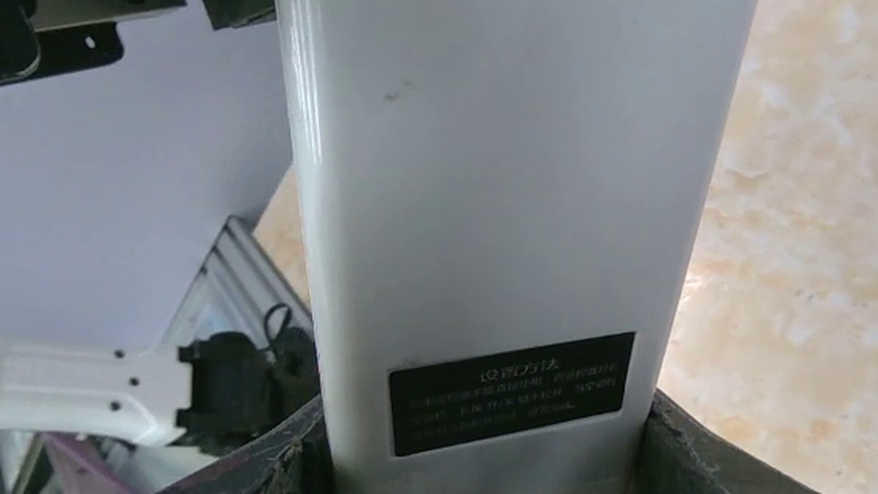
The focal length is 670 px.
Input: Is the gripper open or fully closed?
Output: The gripper is partly open, with its fingers on either side of an object.
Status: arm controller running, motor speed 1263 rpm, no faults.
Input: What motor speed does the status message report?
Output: 1263 rpm
Input: Determine the length of the black label located at 512,393. Measure in millimetres.
Output: 36 millimeters
Input: Estimate how far from the lens the black label located at 512,393 is. Measure in millimetres.
Output: 99 millimeters
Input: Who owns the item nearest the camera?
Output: Can't tell from the photo.
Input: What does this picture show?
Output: A pale, smooth object with a black label of Chinese text sits between dark gripper fingers, above a mottled beige surface, with a white and black mechanical part at the left.
